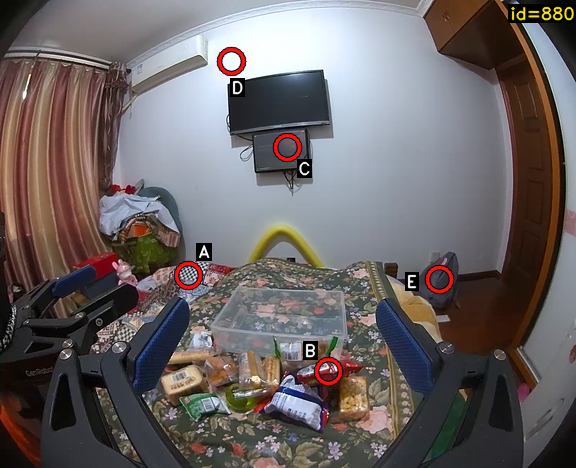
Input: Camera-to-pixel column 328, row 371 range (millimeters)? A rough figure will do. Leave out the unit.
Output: 256
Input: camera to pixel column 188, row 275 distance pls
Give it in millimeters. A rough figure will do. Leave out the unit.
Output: 1132
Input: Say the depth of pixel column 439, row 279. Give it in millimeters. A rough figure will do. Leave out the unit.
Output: 1217
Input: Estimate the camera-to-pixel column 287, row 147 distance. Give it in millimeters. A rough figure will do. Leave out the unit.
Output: 1438
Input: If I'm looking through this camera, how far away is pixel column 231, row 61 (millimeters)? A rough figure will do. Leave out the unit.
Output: 1375
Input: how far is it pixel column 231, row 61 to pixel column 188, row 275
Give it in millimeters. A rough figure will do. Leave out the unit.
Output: 1695
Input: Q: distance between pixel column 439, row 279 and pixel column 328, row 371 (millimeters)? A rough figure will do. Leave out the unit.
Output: 1400
